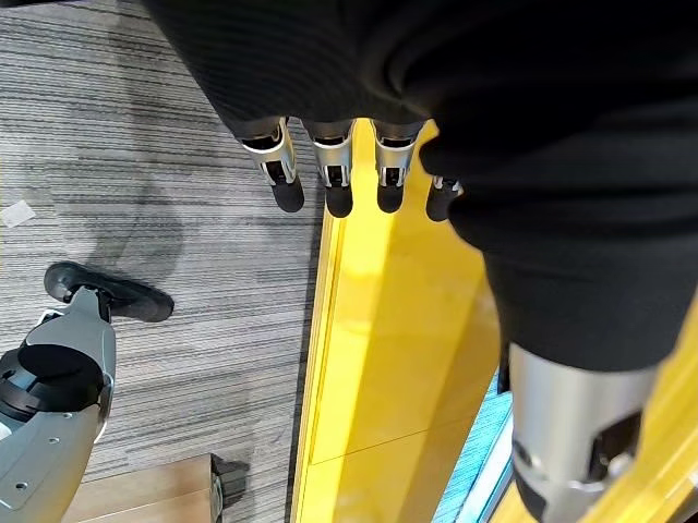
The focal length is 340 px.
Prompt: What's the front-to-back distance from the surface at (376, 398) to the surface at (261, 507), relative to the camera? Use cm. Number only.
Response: 31.7

